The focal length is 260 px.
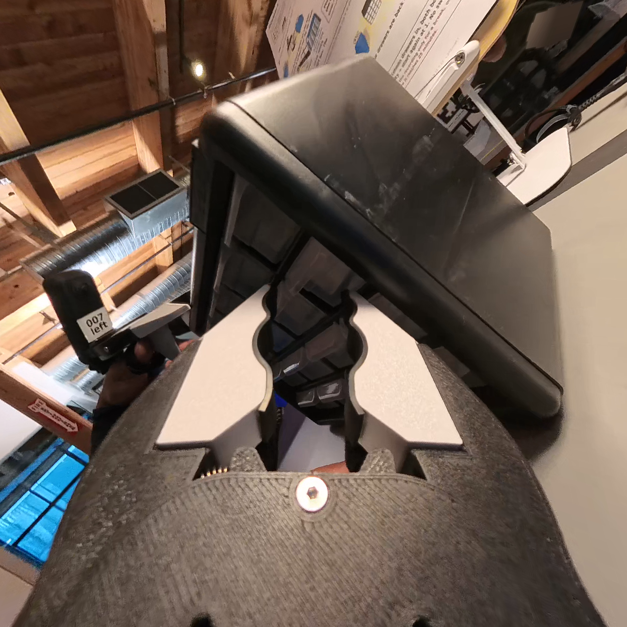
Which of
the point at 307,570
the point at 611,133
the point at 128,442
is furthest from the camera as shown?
the point at 611,133

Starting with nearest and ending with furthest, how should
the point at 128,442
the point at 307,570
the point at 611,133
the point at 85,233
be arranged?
1. the point at 307,570
2. the point at 128,442
3. the point at 611,133
4. the point at 85,233

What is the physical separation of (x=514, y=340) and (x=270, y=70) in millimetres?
4189

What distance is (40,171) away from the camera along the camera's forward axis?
2026 millimetres

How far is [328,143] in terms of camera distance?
12.3cm

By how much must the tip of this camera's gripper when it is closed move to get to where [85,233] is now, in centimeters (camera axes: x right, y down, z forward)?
(-202.5, -69.5, 218.4)

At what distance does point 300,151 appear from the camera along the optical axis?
0.11 meters

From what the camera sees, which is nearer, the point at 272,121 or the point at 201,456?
the point at 201,456

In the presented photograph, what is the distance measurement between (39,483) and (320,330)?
659.9 centimetres

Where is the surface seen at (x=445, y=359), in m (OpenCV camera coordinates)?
(0.070, 0.024, 0.140)

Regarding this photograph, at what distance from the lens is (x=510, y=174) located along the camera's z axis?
37.2cm

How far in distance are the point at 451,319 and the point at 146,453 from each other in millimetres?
119

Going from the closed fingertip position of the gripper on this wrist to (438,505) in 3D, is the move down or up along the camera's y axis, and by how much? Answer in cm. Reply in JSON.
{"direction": "down", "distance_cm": 5.1}

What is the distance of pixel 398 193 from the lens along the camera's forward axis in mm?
133

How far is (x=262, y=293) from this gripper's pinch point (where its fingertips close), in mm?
39

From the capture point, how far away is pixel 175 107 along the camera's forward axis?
3124mm

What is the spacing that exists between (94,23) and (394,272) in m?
3.35

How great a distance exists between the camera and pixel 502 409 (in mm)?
143

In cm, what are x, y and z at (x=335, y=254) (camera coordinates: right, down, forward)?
(1.0, -2.7, 12.0)

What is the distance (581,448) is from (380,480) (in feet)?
0.41

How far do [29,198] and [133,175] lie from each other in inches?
51.24

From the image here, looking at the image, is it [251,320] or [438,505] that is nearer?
[438,505]

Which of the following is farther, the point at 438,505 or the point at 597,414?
the point at 597,414

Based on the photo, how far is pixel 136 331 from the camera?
10.25 inches

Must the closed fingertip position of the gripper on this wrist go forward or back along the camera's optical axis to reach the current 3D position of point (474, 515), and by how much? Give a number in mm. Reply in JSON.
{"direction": "back", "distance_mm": 104}

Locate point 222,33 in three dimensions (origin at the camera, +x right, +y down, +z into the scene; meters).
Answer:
(-1.006, -3.108, 2.920)

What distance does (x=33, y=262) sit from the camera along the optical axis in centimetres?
208.7
